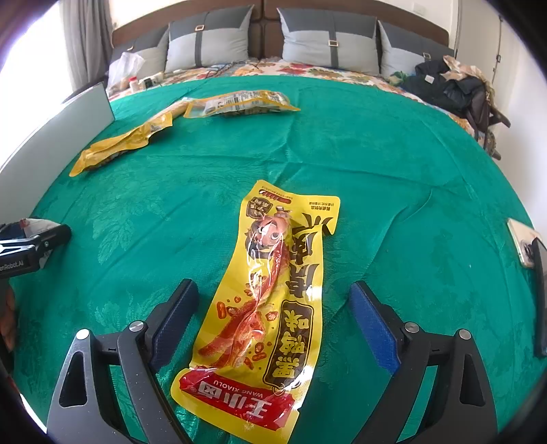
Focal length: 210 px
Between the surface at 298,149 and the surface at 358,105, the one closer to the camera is the surface at 298,149.
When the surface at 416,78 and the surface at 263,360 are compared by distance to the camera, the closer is the surface at 263,360.
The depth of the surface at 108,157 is 0.201 m.
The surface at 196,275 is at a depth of 0.121 m.
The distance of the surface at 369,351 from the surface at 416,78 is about 1.233 m.
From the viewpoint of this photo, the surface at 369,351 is 0.091 m away.
